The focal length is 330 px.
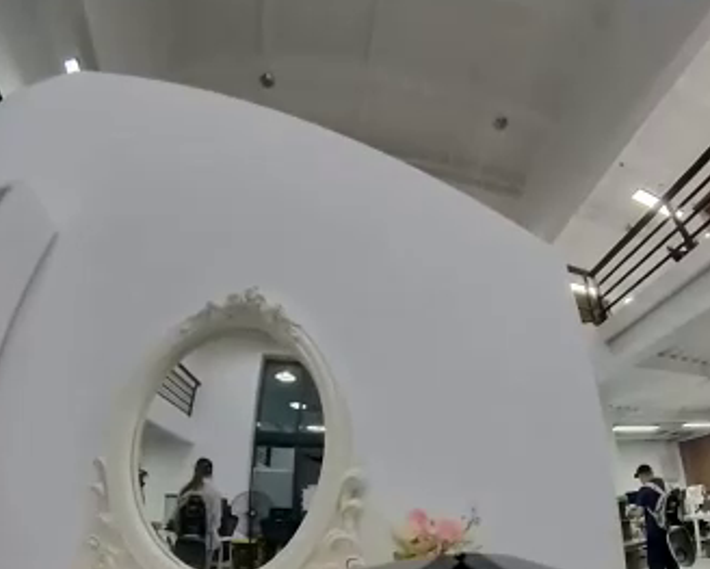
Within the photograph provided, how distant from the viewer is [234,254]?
3.446 ft

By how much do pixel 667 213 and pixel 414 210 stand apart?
142.81 inches

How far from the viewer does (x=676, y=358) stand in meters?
2.48

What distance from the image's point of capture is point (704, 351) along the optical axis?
7.504 ft

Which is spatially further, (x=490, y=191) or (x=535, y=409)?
(x=490, y=191)

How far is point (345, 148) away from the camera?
4.787 ft

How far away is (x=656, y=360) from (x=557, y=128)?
346.7 centimetres

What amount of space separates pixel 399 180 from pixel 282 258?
1.932 feet

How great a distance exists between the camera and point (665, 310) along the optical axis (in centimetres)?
222.2

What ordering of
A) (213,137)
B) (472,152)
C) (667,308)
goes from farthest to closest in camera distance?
(472,152) > (667,308) > (213,137)

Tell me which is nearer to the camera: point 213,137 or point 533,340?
point 533,340

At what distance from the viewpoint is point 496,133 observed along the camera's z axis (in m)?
4.46

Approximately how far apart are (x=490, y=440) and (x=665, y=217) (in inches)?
154.13

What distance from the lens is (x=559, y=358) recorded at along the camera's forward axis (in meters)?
0.87

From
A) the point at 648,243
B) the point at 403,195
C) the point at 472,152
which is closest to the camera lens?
the point at 403,195

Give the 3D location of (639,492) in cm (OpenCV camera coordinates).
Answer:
(317.0, 223.4, 224.3)

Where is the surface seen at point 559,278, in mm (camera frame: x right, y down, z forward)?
(755, -62, 1098)

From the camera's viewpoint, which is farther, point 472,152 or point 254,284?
point 472,152

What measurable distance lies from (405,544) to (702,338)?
12.362 ft

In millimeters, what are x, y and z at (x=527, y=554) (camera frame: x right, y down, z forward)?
(377, 630, 516)

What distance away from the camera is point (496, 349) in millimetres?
883

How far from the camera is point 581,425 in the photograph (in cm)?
73.2

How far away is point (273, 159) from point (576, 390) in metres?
1.40
